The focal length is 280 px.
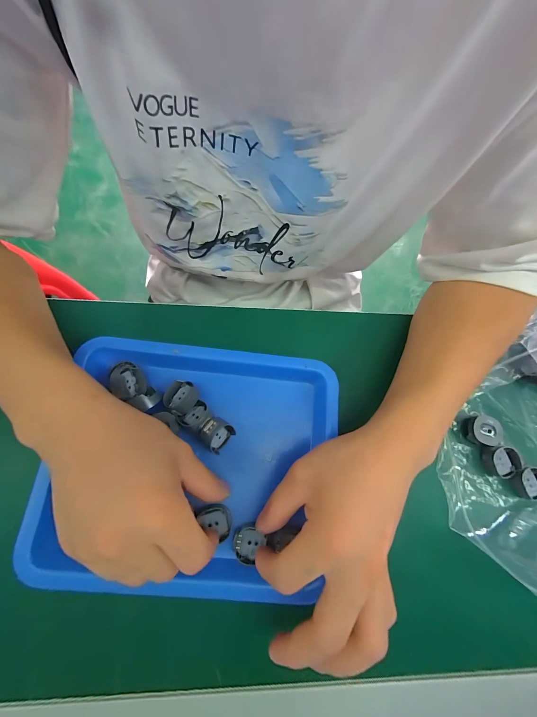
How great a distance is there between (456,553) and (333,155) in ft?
1.292

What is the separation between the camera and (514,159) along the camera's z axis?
0.176 metres

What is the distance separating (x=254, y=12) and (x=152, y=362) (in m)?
0.232

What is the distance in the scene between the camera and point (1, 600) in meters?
0.264

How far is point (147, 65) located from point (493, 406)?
1.196 feet

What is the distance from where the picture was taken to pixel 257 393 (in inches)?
10.50

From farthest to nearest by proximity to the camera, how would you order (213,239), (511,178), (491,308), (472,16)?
(213,239)
(491,308)
(511,178)
(472,16)

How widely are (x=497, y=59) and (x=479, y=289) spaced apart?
0.149 meters

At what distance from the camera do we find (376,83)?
155 millimetres

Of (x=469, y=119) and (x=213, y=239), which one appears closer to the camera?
(x=469, y=119)

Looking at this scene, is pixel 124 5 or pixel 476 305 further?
pixel 476 305

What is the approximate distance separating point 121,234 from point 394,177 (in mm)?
1155

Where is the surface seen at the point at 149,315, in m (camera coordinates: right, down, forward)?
(-0.118, -0.043, 0.275)

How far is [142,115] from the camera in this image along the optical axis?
170mm

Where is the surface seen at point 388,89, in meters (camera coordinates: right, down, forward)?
(0.067, -0.152, 0.157)

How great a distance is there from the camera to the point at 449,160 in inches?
7.11

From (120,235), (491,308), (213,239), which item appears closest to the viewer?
(491,308)

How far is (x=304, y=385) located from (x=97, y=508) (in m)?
0.177

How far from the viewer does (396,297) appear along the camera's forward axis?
1.128 metres

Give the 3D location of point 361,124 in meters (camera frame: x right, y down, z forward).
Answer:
(0.058, -0.147, 0.174)

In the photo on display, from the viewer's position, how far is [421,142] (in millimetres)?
176

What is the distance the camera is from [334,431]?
0.748ft

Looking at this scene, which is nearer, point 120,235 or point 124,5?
point 124,5
